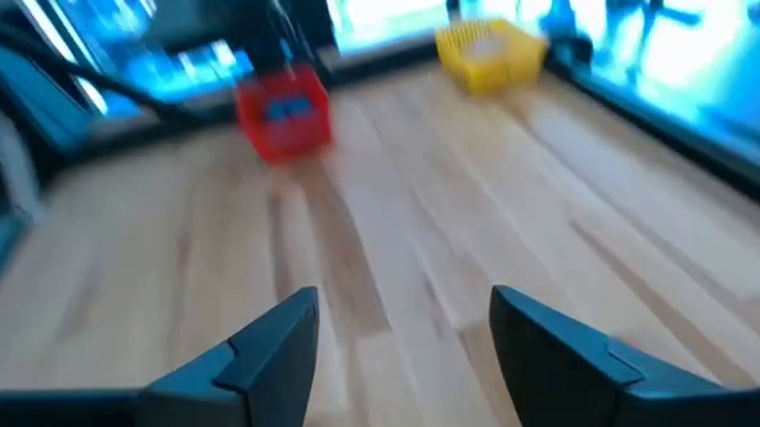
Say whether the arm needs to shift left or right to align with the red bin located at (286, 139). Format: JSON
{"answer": "left"}
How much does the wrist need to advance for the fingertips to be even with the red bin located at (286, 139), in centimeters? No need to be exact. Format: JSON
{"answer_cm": 43}
